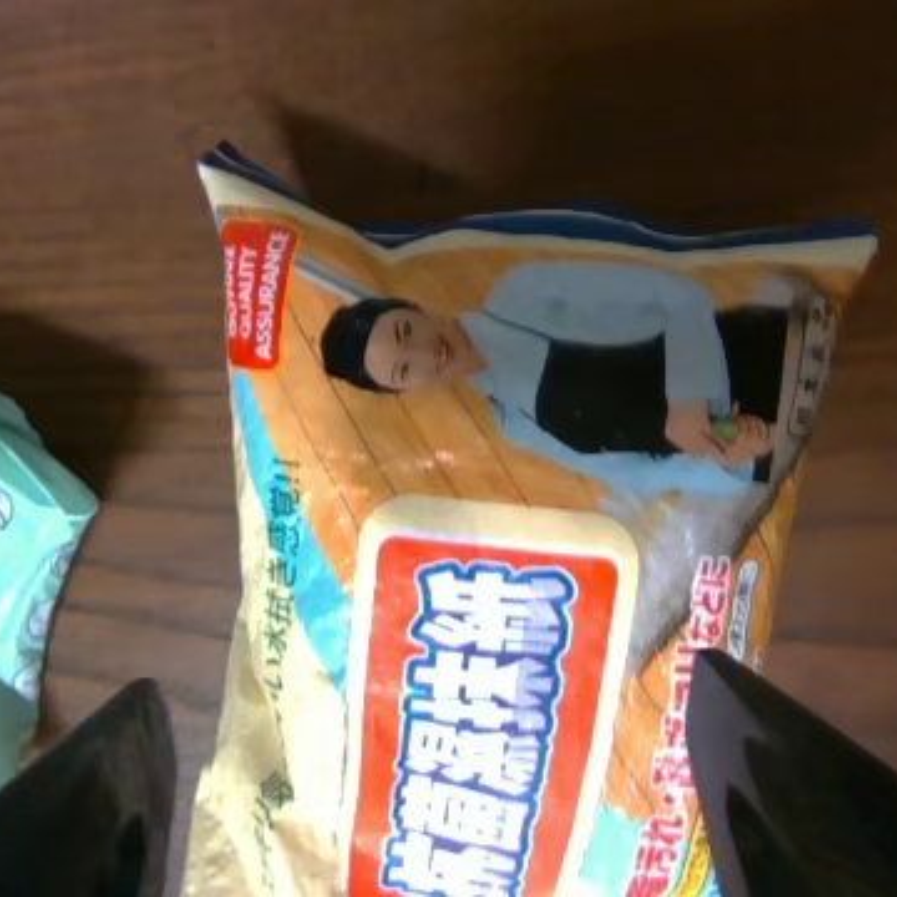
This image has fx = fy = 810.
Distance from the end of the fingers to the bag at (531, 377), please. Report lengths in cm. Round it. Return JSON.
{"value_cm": 7}

